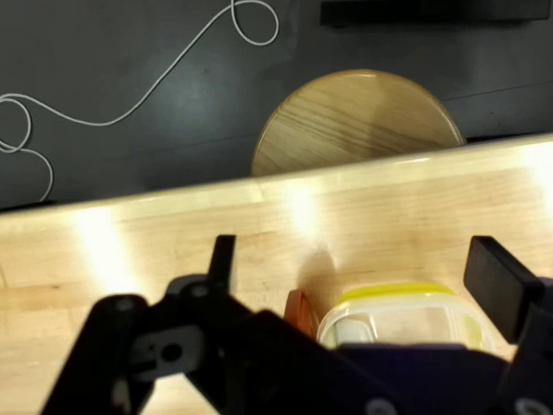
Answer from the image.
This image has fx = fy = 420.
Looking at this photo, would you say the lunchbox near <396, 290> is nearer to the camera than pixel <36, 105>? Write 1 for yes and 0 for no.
1

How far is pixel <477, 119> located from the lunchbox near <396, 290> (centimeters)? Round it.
108 cm.

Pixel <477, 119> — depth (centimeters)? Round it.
124 cm.

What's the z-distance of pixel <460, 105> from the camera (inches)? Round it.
49 in.

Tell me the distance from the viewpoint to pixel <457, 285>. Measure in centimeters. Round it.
33 cm.

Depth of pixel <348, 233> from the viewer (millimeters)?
341 mm.

